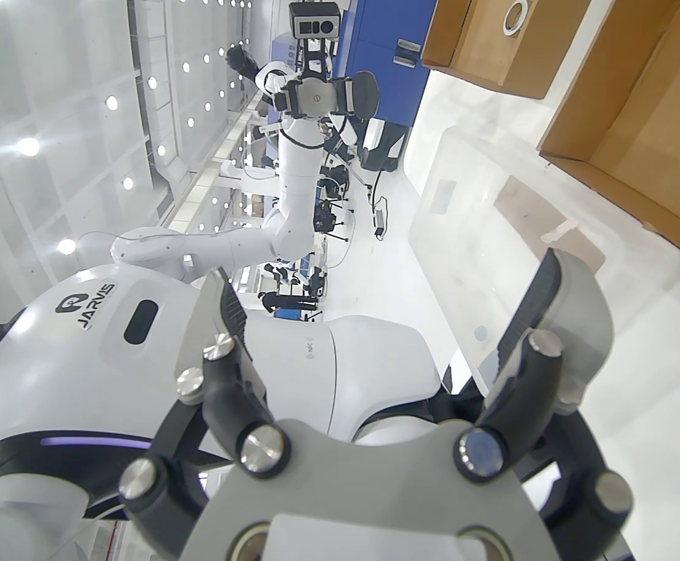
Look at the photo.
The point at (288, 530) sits 0.053 metres from the camera.
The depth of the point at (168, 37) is 4.331 metres.
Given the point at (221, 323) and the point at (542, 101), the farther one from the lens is the point at (542, 101).
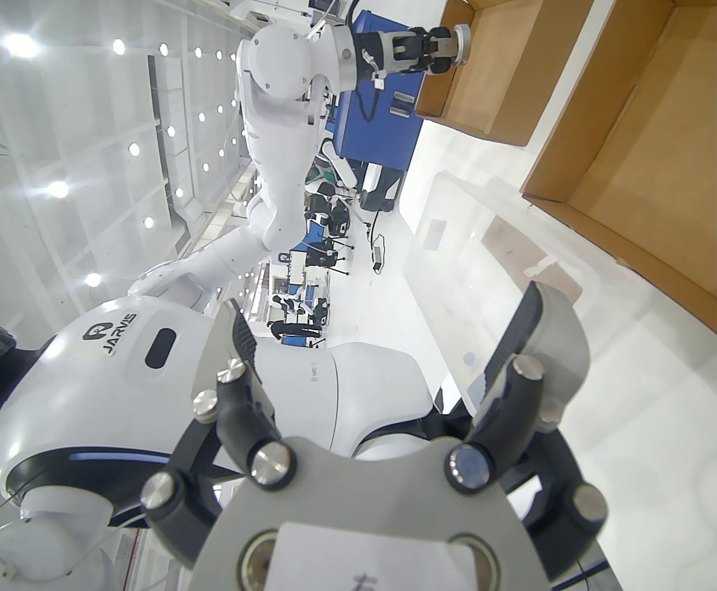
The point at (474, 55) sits 0.502 metres from the camera.
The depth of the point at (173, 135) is 4.347 metres.
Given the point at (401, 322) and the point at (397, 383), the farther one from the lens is the point at (401, 322).
